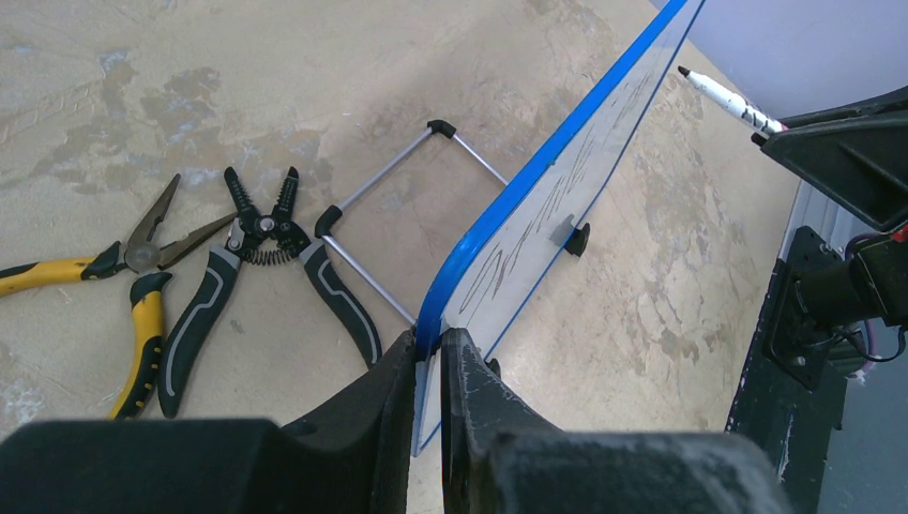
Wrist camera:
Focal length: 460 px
> Project the fingertip-to-marker vector onto the approach axis: how long is it?
A. 6.8 cm
B. 10.0 cm
C. 14.8 cm
D. 4.6 cm
C.
> How far left or right should I steer the arm to line up with the yellow-handled pliers?
A. right 18.6 cm
B. left 18.6 cm
B.
> How much lateral travel brings the tool tip in line with the marker?
A. right 17.3 cm
B. left 17.3 cm
A.
> How far past the fingertips, in the pointing direction, is the yellow-handled pliers?
A. 4.0 cm
B. 10.4 cm
C. 6.4 cm
B.
